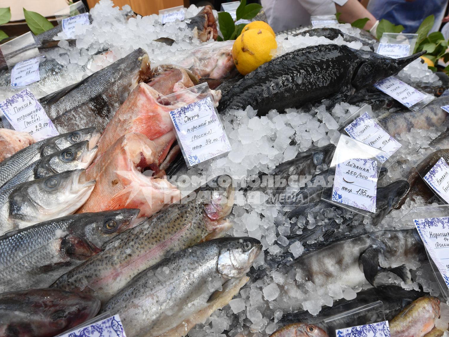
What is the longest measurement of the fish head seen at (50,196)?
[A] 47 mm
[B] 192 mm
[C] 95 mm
C

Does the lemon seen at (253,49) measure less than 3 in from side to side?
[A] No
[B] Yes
B

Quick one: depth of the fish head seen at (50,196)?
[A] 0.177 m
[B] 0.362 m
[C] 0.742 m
B

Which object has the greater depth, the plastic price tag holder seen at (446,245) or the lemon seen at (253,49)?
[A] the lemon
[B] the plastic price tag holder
A

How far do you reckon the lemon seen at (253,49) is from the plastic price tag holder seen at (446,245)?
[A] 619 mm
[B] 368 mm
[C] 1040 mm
B

